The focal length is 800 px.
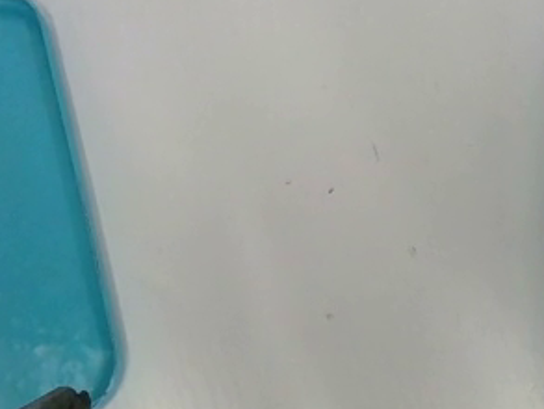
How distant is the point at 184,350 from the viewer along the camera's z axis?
0.325 m

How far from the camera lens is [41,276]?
335 millimetres

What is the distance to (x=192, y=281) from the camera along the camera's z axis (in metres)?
0.331

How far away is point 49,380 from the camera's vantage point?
12.78 inches

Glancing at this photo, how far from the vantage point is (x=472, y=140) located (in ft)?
1.101

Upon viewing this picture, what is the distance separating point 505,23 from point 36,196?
0.211 metres

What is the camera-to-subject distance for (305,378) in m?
0.319

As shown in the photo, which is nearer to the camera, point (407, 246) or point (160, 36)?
point (407, 246)

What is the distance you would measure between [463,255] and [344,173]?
0.060 metres

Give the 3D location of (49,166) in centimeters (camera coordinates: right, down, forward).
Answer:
(-9.2, -1.5, 34.6)

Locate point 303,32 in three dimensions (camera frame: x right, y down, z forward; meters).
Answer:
(0.014, -0.072, 0.352)

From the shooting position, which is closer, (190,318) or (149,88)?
(190,318)

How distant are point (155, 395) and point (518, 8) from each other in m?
0.223

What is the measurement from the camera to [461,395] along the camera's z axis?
312mm

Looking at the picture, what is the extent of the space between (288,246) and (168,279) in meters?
0.051

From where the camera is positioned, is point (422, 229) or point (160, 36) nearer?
point (422, 229)

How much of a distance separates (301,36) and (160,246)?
0.107 m

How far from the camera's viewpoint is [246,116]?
34.5 cm

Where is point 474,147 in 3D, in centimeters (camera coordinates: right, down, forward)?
(8.5, -2.3, 33.5)

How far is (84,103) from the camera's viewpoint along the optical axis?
0.352 m

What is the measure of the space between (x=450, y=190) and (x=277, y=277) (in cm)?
8.0
